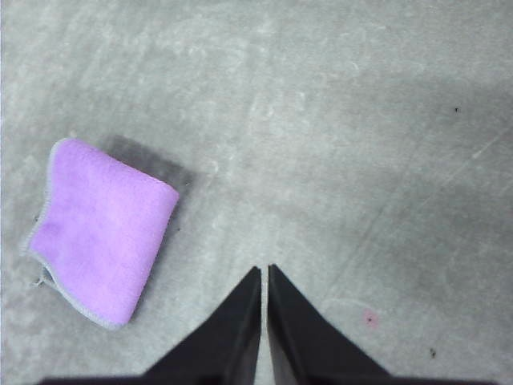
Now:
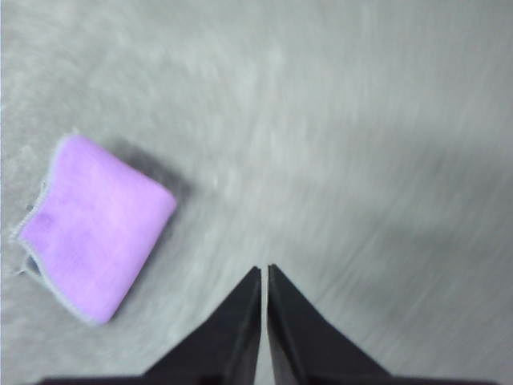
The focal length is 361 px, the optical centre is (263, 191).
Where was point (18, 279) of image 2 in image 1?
[39, 290]
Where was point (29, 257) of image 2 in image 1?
[44, 268]
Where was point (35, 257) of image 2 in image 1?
[48, 268]
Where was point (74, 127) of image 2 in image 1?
[71, 131]
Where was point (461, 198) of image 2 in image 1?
[483, 149]
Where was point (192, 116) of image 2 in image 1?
[186, 102]
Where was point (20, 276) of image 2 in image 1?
[40, 287]
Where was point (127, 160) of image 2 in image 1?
[125, 157]
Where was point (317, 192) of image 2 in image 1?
[323, 164]
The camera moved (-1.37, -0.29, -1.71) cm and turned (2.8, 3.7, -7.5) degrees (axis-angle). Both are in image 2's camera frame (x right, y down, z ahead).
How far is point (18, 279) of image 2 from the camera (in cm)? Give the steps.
Match in image 1: (39, 290)
Lens distortion: small
Corrected for the turn = (39, 290) rotated by (-2.8, -3.7, 7.5) degrees = (-11, 281)
Shift in x = -11 - 18 = -29 px
Pixels from centre = -11 - 263 = -274 px
Depth = (focal length × move right - pixels from centre × move ahead) / shift = (361 × (-1.37) - (-274) × (-1.71)) / (-29) = (-494.57 - 468.54) / (-29) = -963.11 / (-29) = 33.2 cm
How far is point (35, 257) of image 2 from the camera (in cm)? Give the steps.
Match in image 1: (48, 268)
Lens distortion: small
Corrected for the turn = (48, 268) rotated by (-2.8, -3.7, 7.5) degrees = (3, 258)
Shift in x = 3 - 35 = -32 px
Pixels from centre = 3 - 263 = -260 px
Depth = (focal length × move right - pixels from centre × move ahead) / shift = (361 × (-1.37) - (-260) × (-1.71)) / (-32) = (-494.57 - 444.6) / (-32) = -939.17 / (-32) = 29.3 cm
